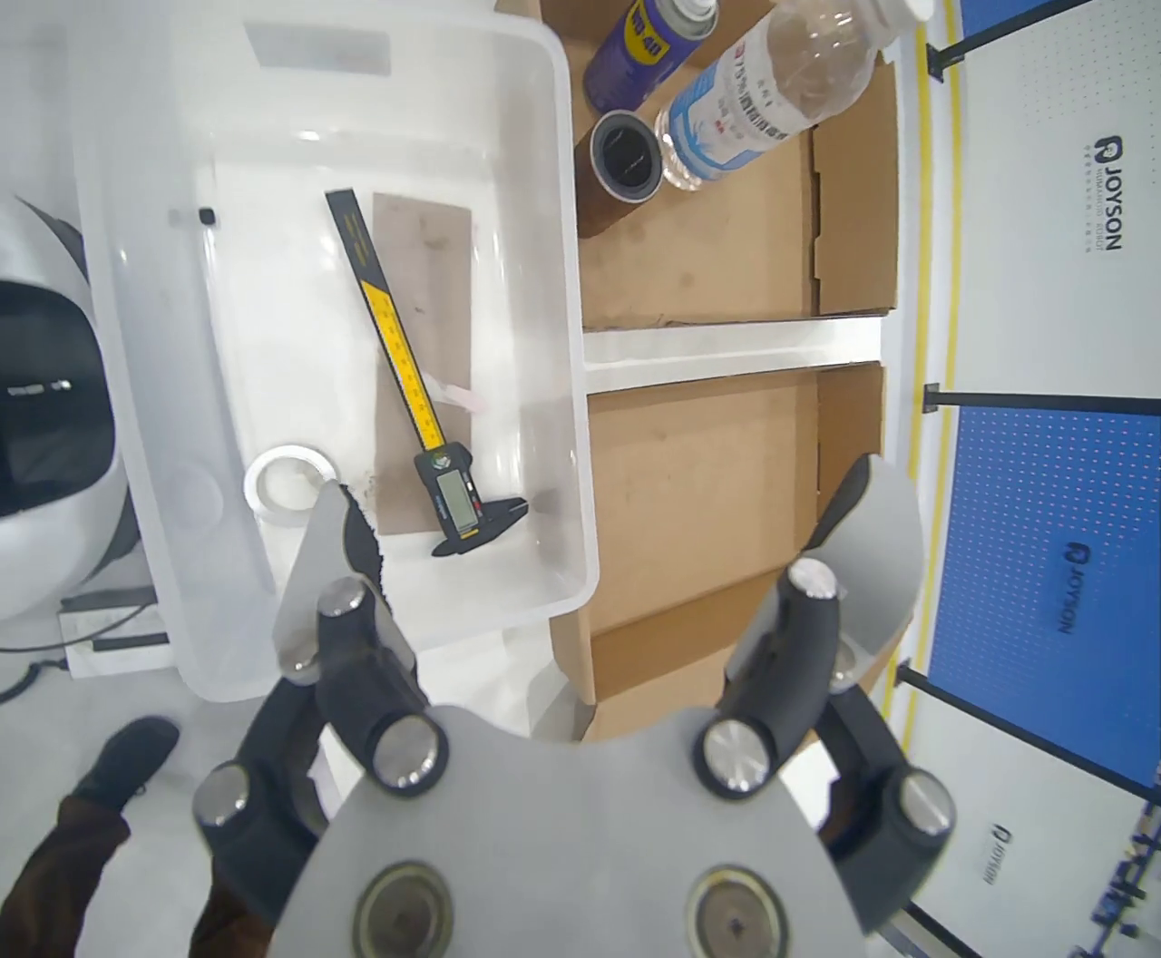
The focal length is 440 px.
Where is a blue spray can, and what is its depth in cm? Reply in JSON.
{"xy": [655, 38], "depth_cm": 23.0}
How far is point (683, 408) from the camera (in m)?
0.374
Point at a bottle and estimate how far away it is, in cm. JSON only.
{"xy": [804, 64], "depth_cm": 21.3}
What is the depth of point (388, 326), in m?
0.263
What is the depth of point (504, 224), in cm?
28.4
